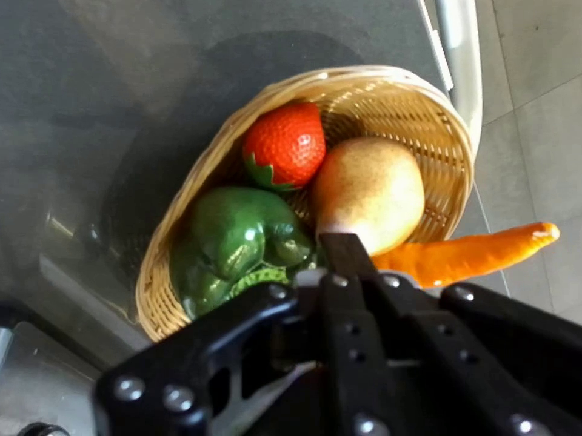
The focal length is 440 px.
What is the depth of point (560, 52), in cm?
124.2
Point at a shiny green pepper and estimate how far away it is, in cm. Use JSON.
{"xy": [237, 232], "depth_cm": 21.0}
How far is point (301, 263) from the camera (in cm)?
22.2
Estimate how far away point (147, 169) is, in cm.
27.2
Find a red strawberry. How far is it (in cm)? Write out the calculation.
Pixel: (287, 144)
Edges: (242, 158), (325, 140)
Apparent size = sqrt((325 - 242)^2 + (158 - 140)^2) = 85 px
Real size ≈ 4.4 cm
Depth = focal length * real size / apparent size = 440 * 4.4 / 85 = 22.8 cm
